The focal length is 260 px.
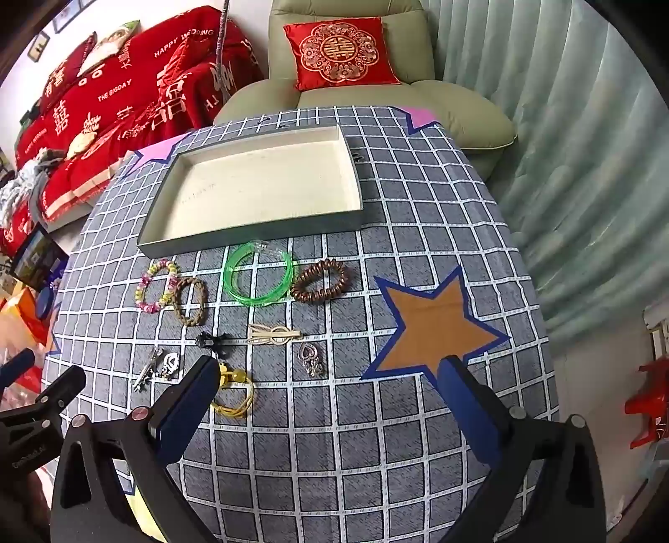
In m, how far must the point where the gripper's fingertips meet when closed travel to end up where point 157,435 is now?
0.09

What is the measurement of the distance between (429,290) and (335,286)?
3.89 inches

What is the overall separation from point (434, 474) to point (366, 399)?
0.10m

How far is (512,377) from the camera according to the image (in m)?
0.21

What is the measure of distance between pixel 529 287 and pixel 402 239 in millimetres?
177

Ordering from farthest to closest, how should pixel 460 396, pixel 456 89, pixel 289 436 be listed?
1. pixel 456 89
2. pixel 289 436
3. pixel 460 396

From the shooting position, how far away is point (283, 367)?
227mm

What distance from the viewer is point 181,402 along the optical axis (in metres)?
0.07

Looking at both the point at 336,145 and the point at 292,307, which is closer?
the point at 292,307

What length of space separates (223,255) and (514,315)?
34.7 centimetres

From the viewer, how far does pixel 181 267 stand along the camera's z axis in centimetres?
28.4

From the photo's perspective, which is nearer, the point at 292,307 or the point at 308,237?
the point at 292,307

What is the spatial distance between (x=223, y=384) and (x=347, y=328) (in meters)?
0.13

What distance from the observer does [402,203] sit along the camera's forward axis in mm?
315

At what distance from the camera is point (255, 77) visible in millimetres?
1056

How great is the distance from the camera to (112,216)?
0.35 meters

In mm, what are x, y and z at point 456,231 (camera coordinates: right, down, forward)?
(163, -68, 294)

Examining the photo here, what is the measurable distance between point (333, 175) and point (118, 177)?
51.6 cm

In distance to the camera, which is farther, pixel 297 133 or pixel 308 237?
pixel 297 133

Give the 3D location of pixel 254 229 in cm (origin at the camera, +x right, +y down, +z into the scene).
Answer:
(-8.1, -6.2, 27.1)

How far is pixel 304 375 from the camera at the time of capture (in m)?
0.22

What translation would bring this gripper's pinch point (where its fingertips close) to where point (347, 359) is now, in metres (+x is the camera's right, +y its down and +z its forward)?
(0.017, 0.031, 0.099)

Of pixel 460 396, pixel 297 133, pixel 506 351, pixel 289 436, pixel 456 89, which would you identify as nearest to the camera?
pixel 460 396

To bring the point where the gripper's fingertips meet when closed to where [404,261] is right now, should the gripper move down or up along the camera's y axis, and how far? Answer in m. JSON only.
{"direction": "up", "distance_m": 0.062}

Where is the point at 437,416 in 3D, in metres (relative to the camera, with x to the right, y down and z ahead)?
(0.100, 0.120, 0.198)

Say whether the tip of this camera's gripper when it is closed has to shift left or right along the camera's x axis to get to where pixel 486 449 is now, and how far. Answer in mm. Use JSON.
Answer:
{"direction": "right", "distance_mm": 51}

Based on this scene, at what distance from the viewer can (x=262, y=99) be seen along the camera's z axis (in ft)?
2.10
